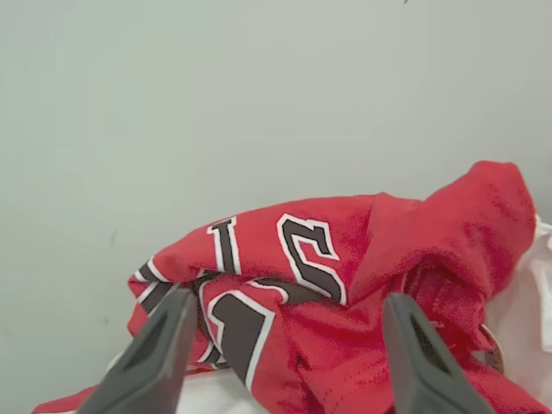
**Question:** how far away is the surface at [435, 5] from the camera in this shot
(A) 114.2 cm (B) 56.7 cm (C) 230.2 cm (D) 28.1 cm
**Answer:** B

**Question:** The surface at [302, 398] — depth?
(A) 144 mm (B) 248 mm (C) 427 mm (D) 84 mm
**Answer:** A

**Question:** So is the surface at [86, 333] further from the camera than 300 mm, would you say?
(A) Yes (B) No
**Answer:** A

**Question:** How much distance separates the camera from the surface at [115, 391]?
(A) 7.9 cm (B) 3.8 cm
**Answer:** A

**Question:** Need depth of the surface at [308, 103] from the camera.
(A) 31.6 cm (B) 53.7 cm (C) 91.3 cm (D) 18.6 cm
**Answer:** B

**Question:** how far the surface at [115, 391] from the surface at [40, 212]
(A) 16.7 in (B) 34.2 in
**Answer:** A

